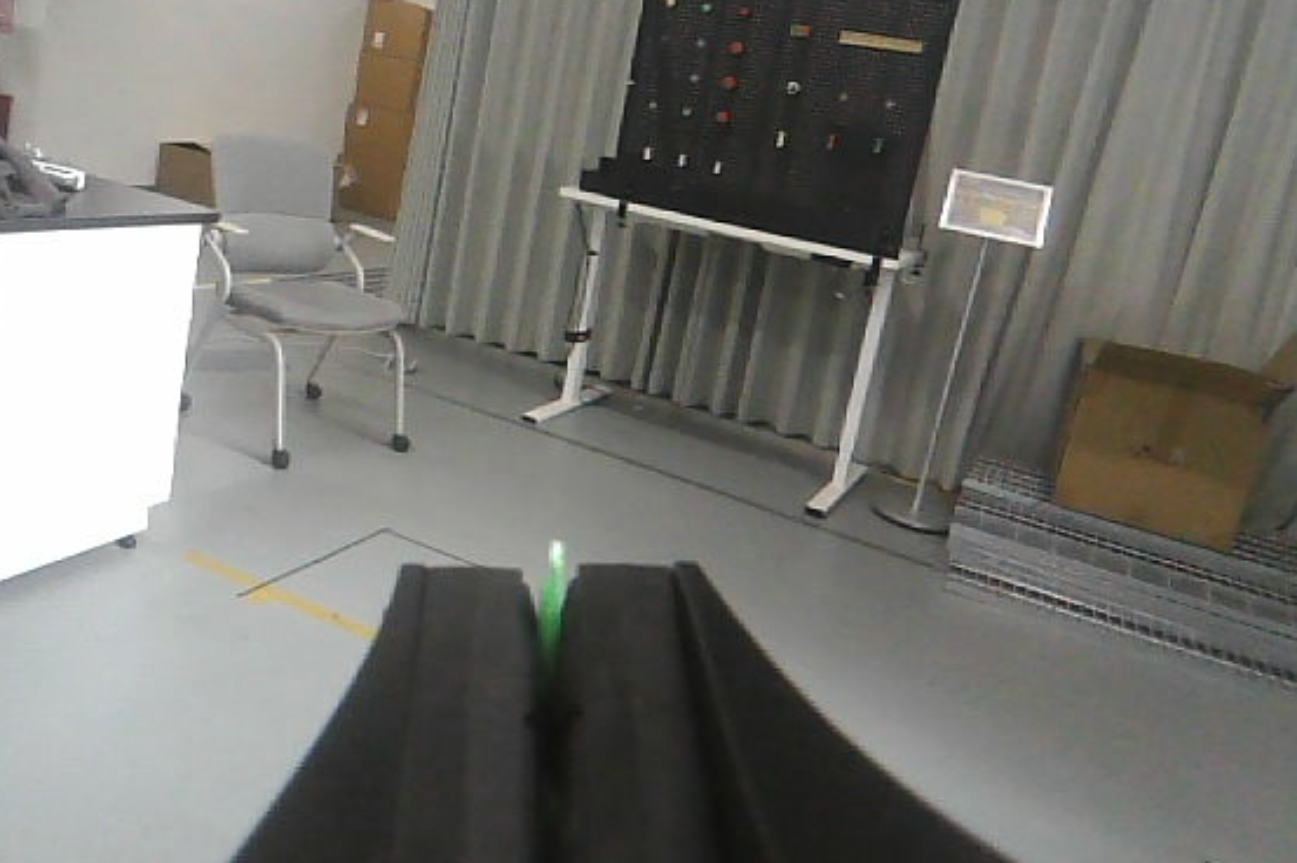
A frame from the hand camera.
* **the black pegboard at (779, 92) distance to camera:** 12 feet
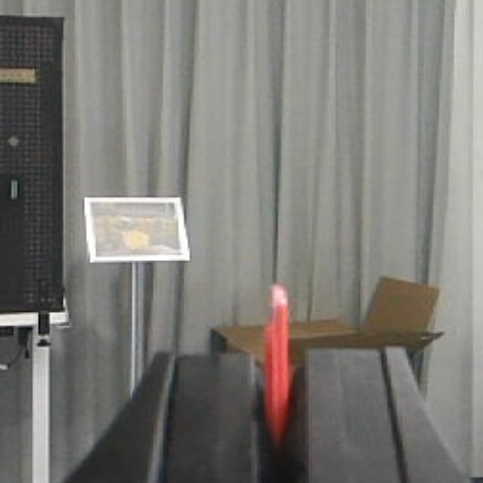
* **the framed sign at (127, 227) distance to camera:** 9 feet
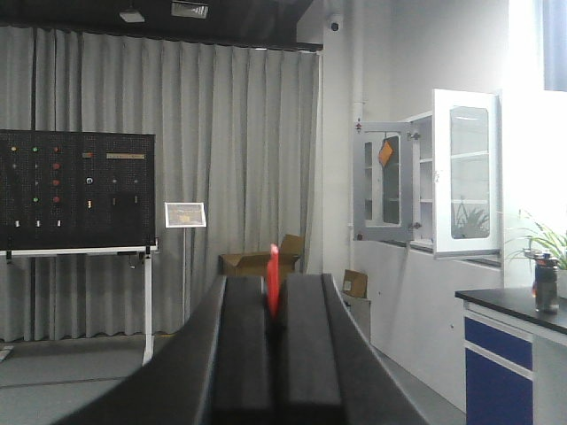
* **the framed sign at (182, 214) distance to camera:** 11 feet
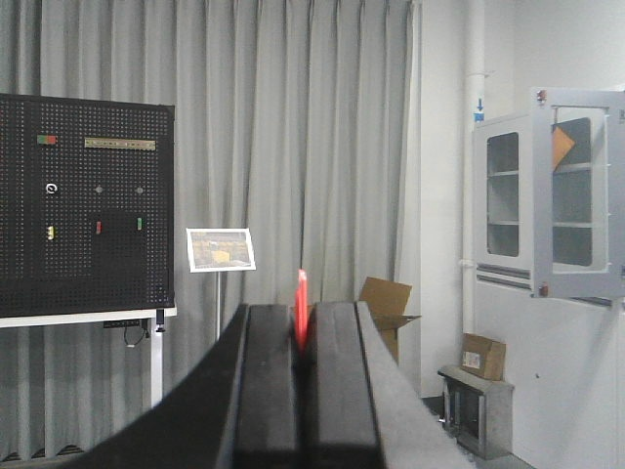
* **the black pegboard at (88, 210) distance to camera:** 6 feet
